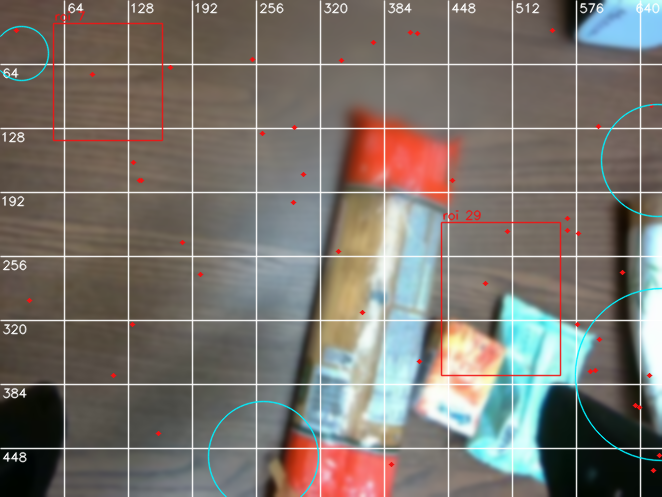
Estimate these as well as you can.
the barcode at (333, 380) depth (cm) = 32
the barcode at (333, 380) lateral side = right
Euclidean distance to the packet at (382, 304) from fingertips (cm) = 23
